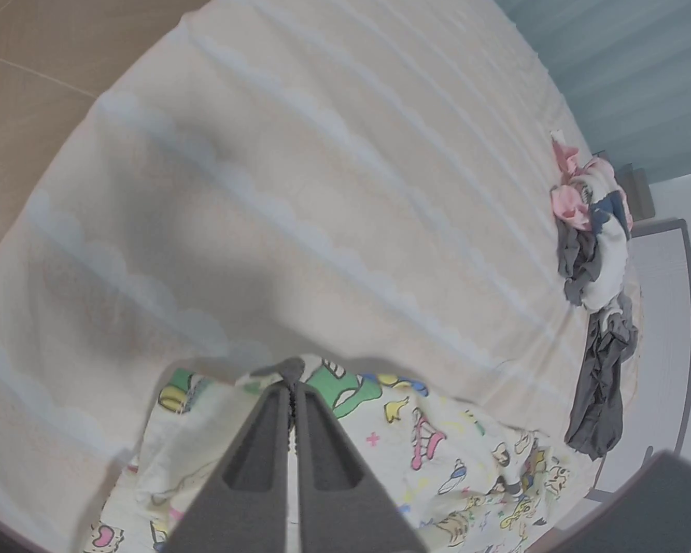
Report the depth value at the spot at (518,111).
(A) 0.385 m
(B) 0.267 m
(A)
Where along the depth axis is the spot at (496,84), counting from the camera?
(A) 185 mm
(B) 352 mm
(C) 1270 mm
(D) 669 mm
(B)
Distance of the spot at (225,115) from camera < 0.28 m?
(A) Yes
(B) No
(A)
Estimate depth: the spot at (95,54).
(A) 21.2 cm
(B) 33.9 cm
(B)
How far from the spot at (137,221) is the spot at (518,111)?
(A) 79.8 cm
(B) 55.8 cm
(B)
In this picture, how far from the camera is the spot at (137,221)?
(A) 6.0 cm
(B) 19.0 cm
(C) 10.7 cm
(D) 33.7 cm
(C)
